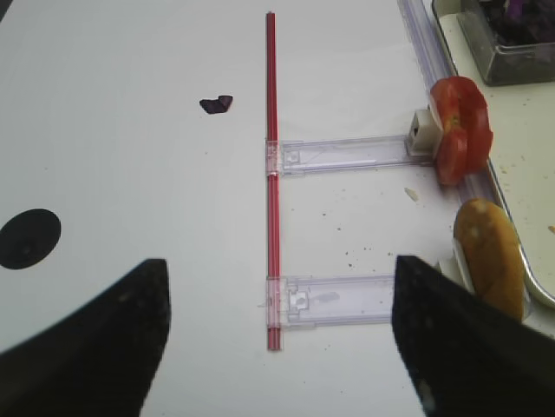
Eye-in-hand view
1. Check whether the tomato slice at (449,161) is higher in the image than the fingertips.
Yes.
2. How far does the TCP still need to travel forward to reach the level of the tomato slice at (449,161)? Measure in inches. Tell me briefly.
Looks like 8.8 inches.
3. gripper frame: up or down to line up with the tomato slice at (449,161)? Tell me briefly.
You'd move down.
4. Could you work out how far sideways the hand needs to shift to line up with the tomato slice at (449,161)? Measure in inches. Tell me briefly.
Probably 5.5 inches to the right.
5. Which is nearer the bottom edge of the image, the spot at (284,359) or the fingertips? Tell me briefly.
The spot at (284,359) is closer to the bottom edge than the fingertips.
